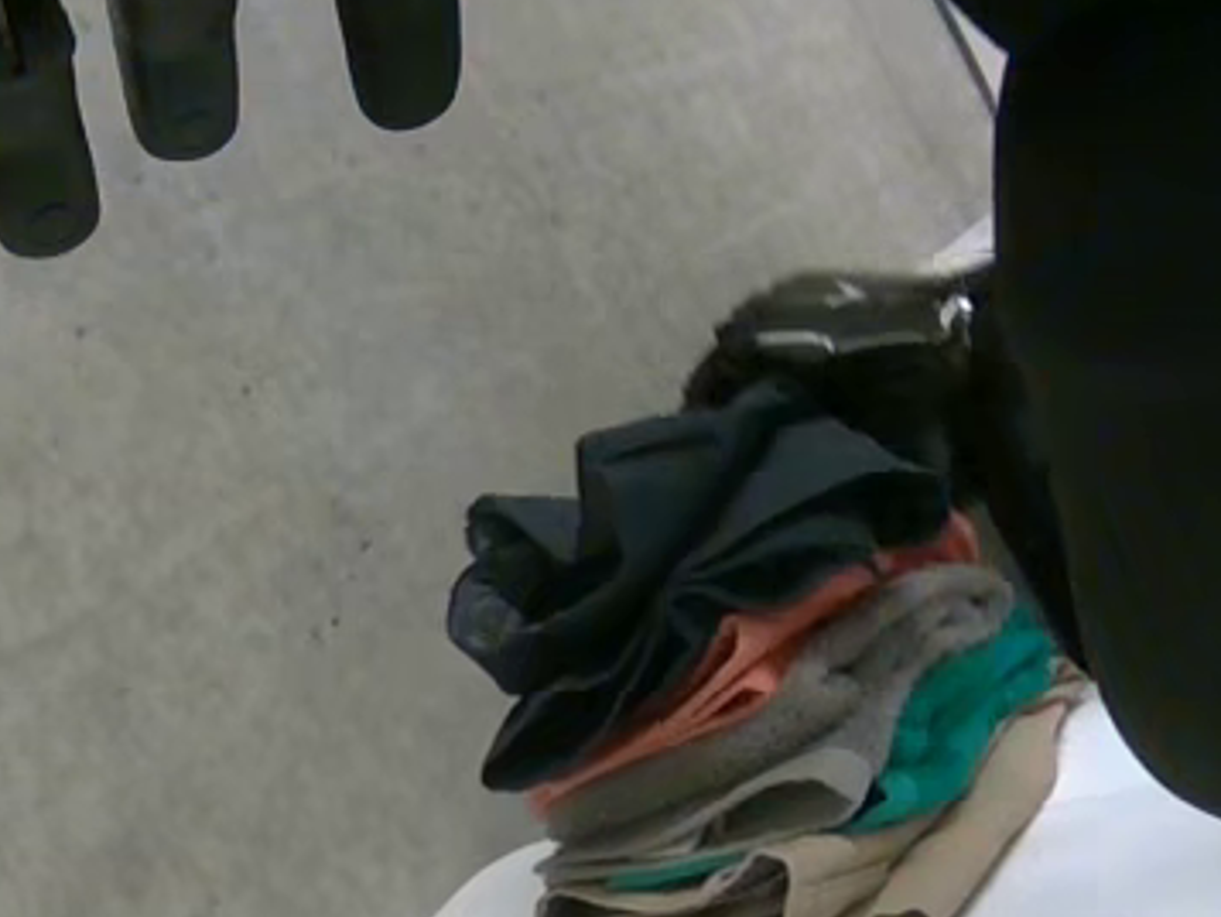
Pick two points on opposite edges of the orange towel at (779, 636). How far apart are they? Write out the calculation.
True size ≈ 24.4 cm
Edge pixels: (530, 806), (958, 516)
Size in the image = √((958 - 530)² + (806 - 516)²) = 517 px
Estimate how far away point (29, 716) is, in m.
0.774
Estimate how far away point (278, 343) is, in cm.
100.3
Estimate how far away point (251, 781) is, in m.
0.871
